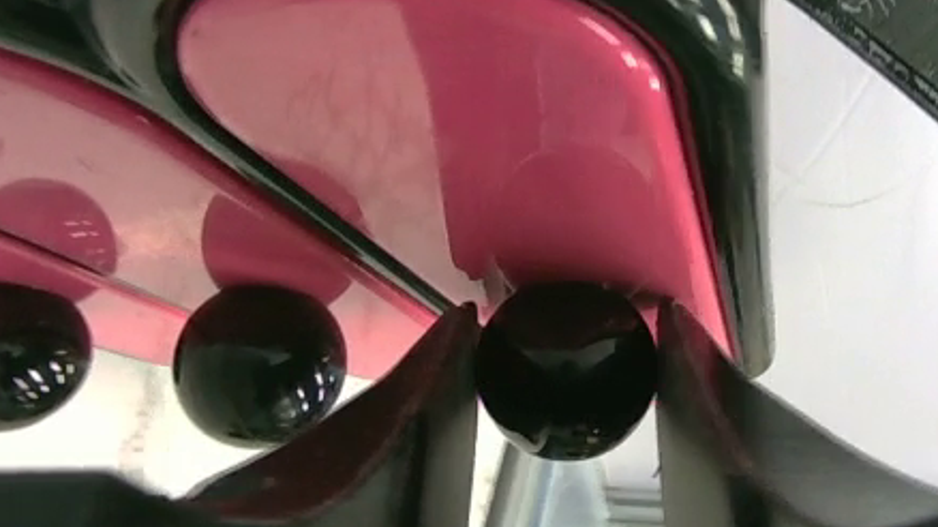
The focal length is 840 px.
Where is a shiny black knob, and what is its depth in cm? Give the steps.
Position in the image: (260, 350)
Edges: (174, 365), (345, 365)
Span in the image = 345 - 174 = 171 px
True span ≈ 2.9 cm
Depth = focal length * true span / span in the image = 840 * 2.9 / 171 = 14.2 cm
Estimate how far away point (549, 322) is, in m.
0.131
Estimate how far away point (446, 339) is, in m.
0.121
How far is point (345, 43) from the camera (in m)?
0.081
